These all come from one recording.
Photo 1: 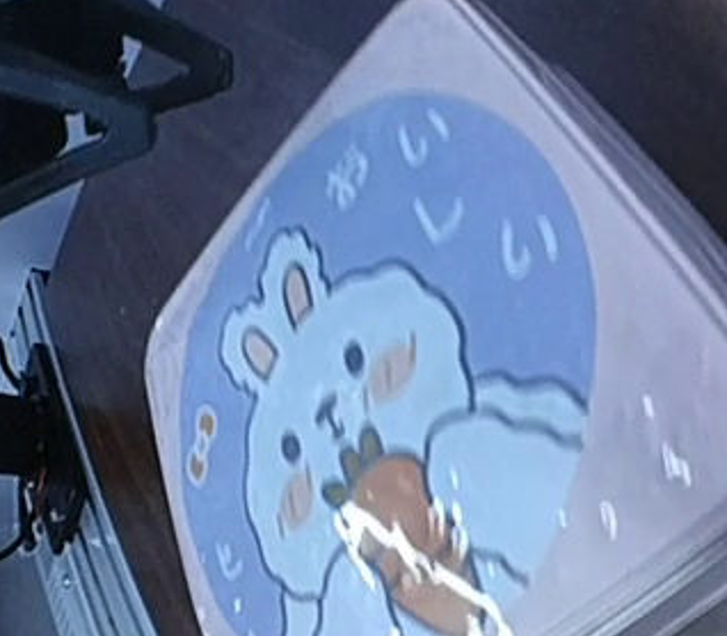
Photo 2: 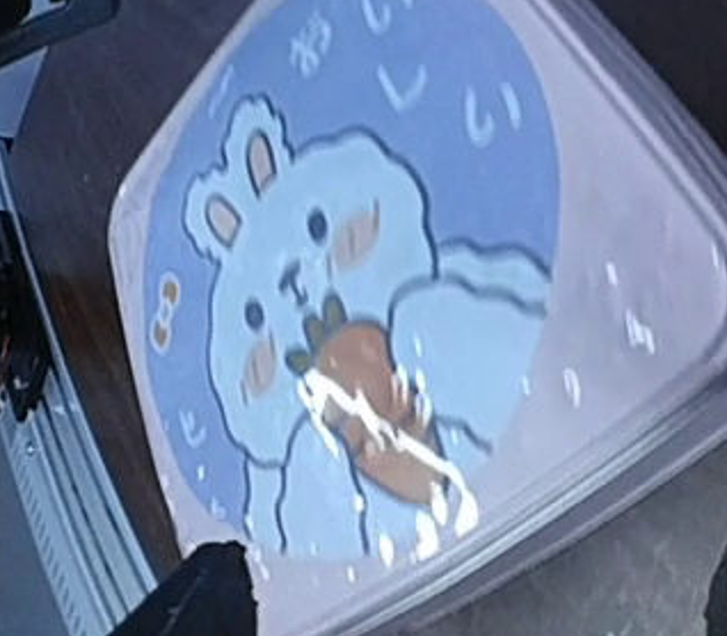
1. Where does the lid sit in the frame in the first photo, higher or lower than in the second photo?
lower
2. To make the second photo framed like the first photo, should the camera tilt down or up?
up
